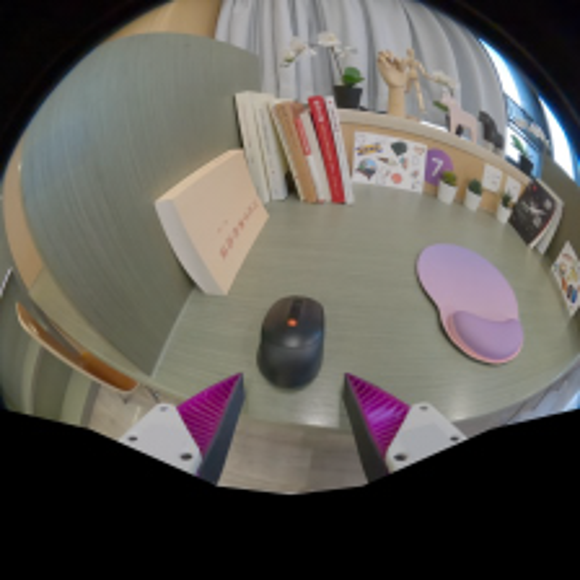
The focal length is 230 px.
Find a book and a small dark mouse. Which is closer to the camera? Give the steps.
Book: pixel (213, 218), depth ≈ 28.1 cm
Small dark mouse: pixel (293, 330), depth ≈ 21.2 cm
Depths: 21.2 < 28.1
Answer: small dark mouse
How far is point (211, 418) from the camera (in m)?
0.096
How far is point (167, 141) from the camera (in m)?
0.193
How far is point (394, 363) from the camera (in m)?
0.219
